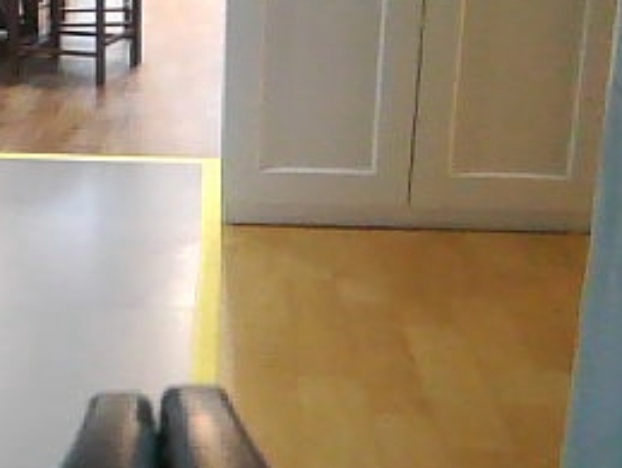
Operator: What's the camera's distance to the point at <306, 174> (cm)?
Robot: 294.5
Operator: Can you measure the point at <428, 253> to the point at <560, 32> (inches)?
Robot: 24.0
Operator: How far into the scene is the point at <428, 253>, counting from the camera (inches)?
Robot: 111.8
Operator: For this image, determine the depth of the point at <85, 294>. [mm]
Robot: 2529
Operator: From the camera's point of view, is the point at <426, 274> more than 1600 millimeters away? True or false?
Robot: True.
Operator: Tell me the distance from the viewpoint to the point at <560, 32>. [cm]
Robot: 288.4
